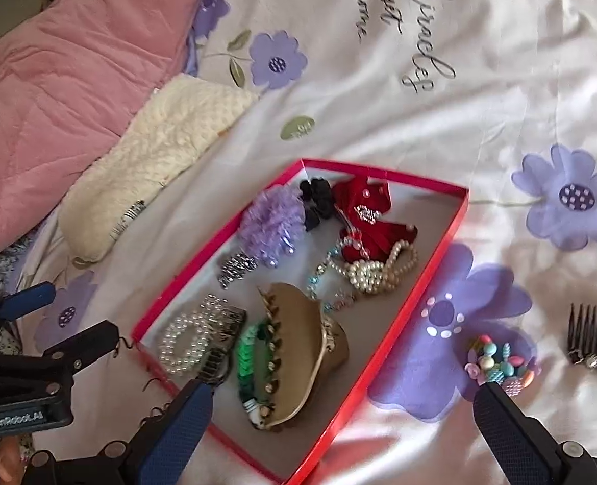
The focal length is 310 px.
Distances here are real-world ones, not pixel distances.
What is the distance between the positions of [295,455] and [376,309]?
123 millimetres

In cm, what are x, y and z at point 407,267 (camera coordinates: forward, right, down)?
(24.4, 8.8, 1.9)

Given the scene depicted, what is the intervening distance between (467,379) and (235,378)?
172 millimetres

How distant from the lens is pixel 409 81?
0.41 m

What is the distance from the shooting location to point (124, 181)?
1.518ft

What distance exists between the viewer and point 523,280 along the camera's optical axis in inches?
8.56

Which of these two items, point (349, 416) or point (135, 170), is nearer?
point (349, 416)

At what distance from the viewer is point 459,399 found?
0.17m

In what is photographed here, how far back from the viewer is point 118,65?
510mm

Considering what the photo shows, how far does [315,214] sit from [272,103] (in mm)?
328

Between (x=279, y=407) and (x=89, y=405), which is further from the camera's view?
(x=89, y=405)

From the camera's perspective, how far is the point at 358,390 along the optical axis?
172 mm

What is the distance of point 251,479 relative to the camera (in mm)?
152

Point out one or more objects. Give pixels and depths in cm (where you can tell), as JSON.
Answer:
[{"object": "floral sheet", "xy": [538, 94], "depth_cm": 29.1}, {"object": "red-rimmed shallow box", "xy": [375, 350]}, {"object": "green band", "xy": [249, 356]}, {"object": "red bow", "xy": [375, 212], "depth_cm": 30.0}]

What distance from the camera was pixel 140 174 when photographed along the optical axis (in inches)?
18.80

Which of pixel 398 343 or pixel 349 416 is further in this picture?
pixel 398 343

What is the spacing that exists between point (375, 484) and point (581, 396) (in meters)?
0.15

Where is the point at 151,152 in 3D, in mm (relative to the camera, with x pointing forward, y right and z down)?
(534, -279, -176)
